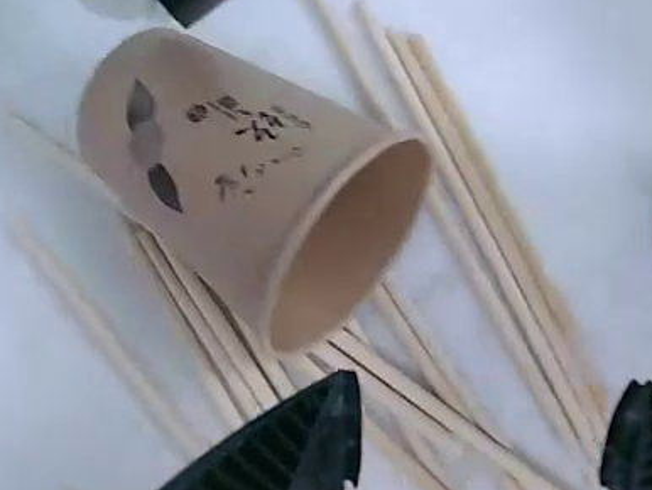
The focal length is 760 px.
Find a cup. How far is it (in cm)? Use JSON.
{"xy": [249, 179], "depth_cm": 17.8}
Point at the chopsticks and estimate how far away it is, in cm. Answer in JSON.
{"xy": [426, 421], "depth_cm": 24.7}
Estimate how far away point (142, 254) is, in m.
0.255
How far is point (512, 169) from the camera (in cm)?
26.8
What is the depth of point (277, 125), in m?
0.184
